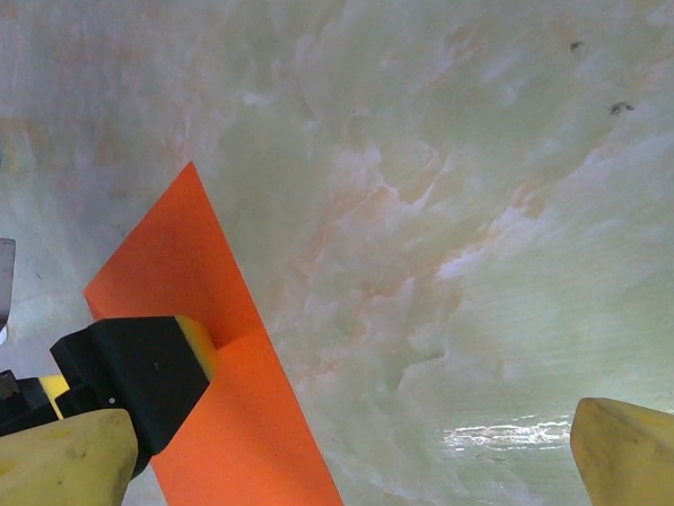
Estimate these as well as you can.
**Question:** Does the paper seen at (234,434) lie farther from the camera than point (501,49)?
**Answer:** Yes.

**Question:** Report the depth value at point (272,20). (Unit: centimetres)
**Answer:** Approximately 16.8 cm.

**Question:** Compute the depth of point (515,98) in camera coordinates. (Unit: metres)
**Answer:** Approximately 0.119 m.

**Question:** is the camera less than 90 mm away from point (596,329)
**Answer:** No.

